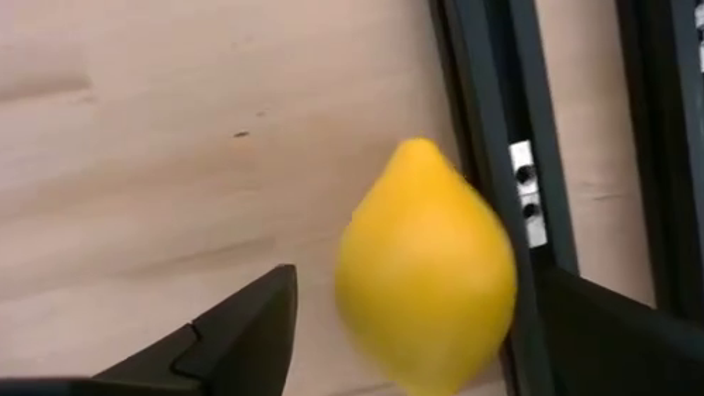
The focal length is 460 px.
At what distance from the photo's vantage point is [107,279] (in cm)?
12.4

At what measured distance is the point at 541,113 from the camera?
117mm

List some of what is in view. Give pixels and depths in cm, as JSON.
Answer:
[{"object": "counter", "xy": [135, 120], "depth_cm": 12.1}, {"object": "dark frame rail", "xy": [489, 93], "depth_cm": 11.5}, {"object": "yellow lemon", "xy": [425, 269], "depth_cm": 10.2}]

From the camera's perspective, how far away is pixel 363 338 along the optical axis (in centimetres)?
10.9

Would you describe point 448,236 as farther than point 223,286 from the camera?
No

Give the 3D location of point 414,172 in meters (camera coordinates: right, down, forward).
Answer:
(0.015, -0.006, 0.110)

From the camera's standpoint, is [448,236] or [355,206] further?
[355,206]

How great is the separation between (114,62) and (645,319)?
0.132 m

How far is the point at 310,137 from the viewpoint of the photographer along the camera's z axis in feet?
0.411

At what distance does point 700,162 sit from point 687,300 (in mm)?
43

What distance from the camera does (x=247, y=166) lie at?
0.409 ft

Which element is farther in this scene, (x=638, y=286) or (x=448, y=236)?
(x=638, y=286)

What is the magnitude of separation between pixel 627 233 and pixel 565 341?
6.2 centimetres

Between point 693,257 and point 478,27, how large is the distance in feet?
0.303

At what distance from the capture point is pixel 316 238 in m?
0.128

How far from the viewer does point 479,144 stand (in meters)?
0.118

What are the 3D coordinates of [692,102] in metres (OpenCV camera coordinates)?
(0.093, -0.026, 0.121)

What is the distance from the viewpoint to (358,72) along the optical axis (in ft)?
0.409
